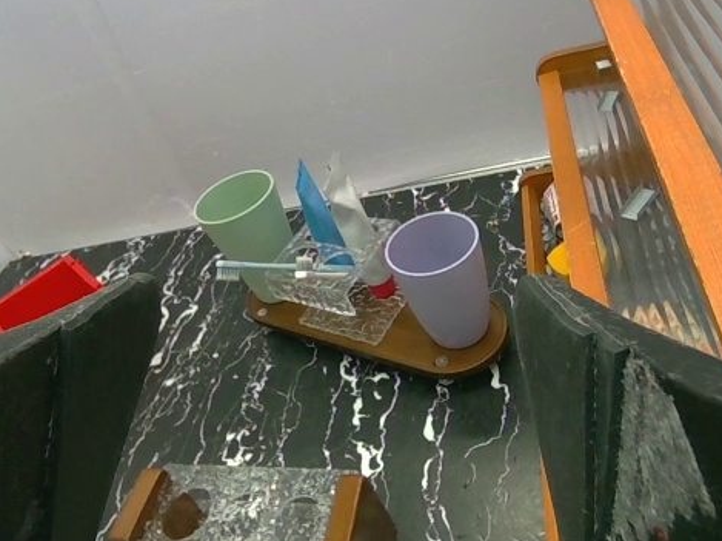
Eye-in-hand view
Relative to the lilac cup, is a leftward gripper move in the camera view a move away from or toward it? Away from
Would a sideways shift to the camera's right take the gripper toward or away from the lilac cup? Toward
